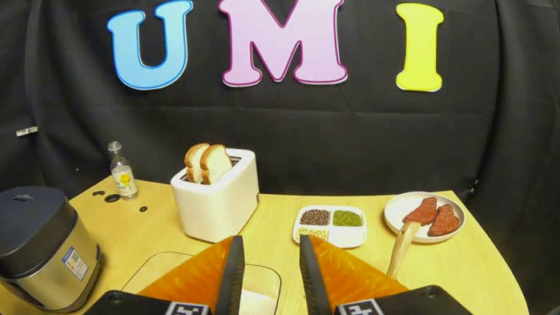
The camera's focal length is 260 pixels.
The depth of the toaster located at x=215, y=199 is 46.7 cm.
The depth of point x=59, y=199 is 30.0 cm.
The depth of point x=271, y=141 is 74.5 cm.
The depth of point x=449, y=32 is 56.9 cm.
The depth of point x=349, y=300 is 8.2 cm.
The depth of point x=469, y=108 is 65.6 cm.
